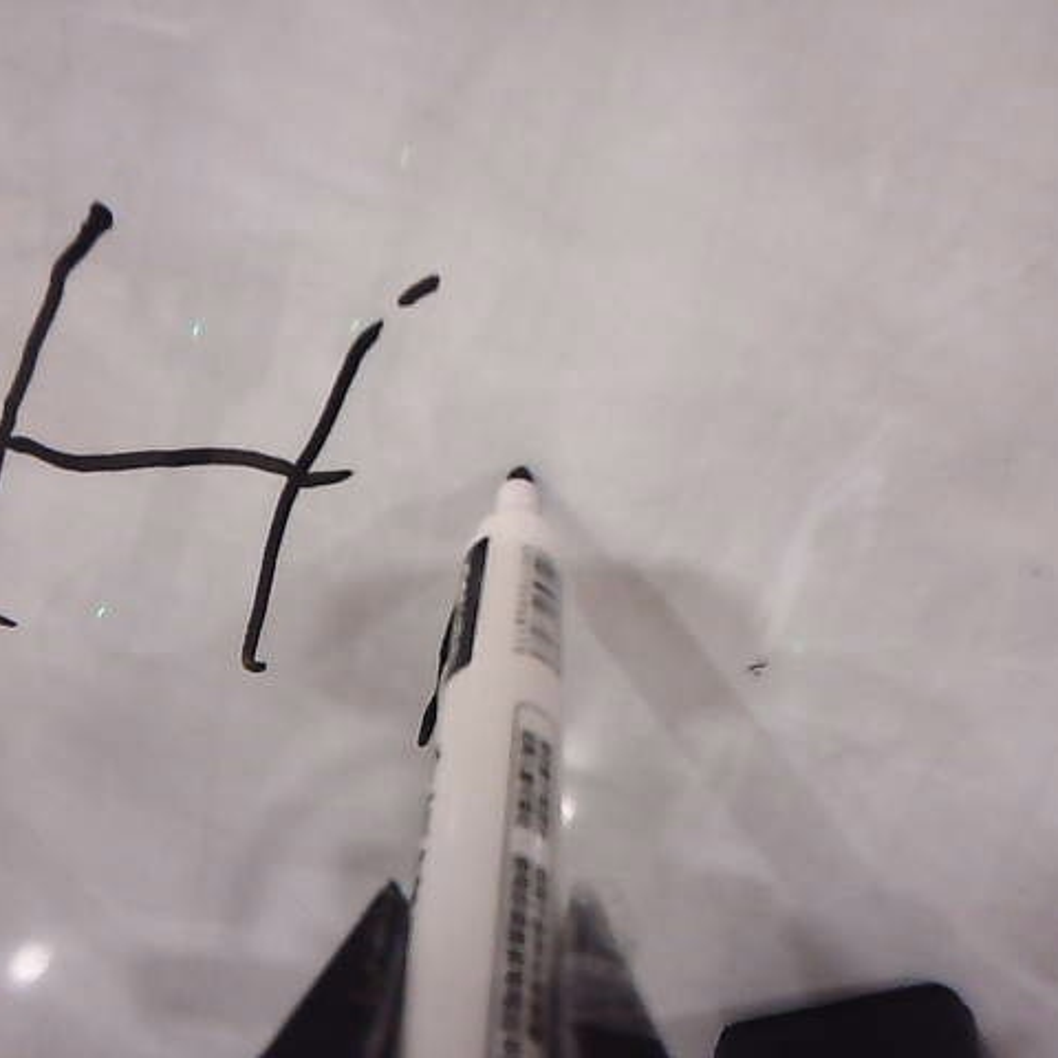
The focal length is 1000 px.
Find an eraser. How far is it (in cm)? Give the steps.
Position in the image: (847, 1026)
Endpoints: (743, 1019), (975, 1019)
Apparent span = 975 - 743 = 232 px
Physical span ≈ 4.3 cm
Distance = focal length · physical span / apparent span = 1000 · 4.3 / 232 = 18.5 cm
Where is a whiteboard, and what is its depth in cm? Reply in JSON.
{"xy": [913, 331], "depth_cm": 15.1}
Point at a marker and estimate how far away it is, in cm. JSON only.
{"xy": [505, 752], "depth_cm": 10.8}
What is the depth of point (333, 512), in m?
0.180
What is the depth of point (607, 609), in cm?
17.5
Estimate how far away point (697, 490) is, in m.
0.165
